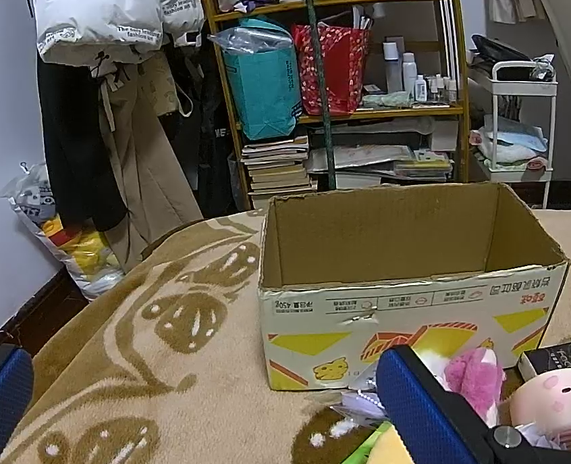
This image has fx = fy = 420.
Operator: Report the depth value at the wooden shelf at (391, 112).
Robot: about 1095 millimetres
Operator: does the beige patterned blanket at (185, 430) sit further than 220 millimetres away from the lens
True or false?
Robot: true
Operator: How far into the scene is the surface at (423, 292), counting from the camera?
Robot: about 273 millimetres
